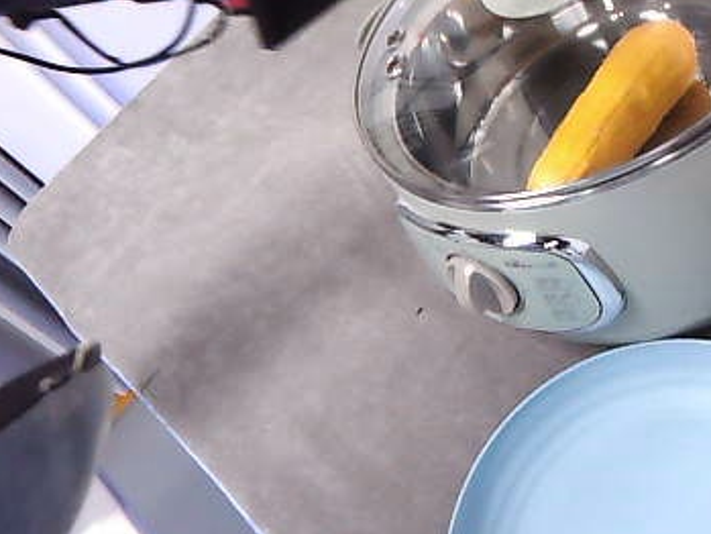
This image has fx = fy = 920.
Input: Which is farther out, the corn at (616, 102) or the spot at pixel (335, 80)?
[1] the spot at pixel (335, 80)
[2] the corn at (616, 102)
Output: [1] the spot at pixel (335, 80)
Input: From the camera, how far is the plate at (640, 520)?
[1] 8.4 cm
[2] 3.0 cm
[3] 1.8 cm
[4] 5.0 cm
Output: [1] 8.4 cm
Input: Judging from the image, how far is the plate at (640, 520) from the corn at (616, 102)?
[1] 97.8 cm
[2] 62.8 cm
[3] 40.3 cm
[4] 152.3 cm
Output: [3] 40.3 cm
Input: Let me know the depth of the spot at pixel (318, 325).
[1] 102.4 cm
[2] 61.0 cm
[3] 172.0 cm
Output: [2] 61.0 cm
